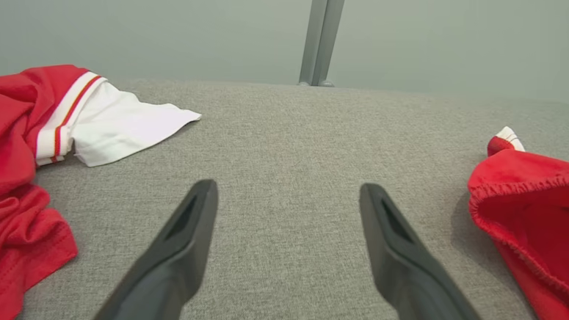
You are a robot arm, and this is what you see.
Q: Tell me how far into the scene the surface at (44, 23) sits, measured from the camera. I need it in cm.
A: 62.2 cm
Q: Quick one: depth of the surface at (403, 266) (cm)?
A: 7.5 cm
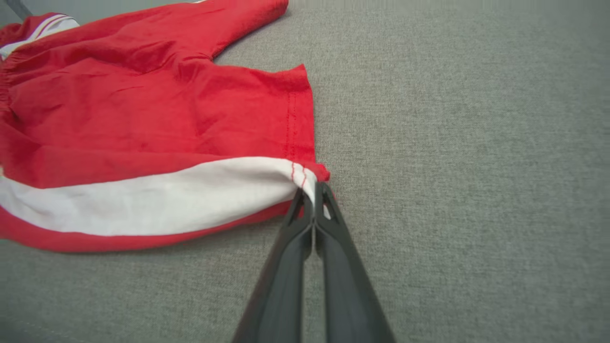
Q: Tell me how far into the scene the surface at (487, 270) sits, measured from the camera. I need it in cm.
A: 10.2 cm
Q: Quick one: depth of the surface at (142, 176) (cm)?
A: 14.1 cm
